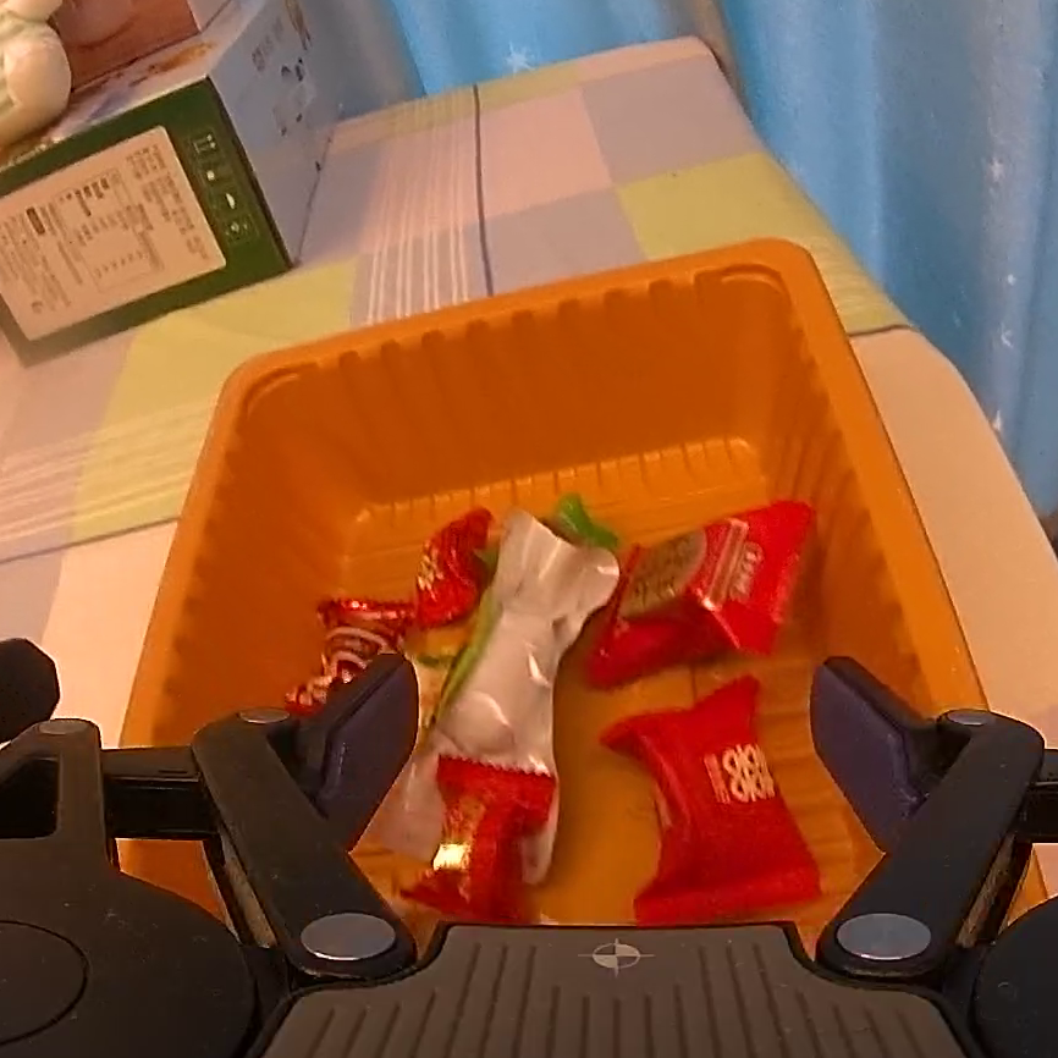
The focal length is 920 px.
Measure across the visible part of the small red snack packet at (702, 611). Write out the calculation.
True size ≈ 3.7 cm
Edge pixels: (686, 534), (712, 657)
Apparent size = √((712 − 686)² + (657 − 534)²) = 126 px
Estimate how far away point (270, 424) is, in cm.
32.3
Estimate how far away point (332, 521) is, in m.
0.340
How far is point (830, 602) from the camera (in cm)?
25.2
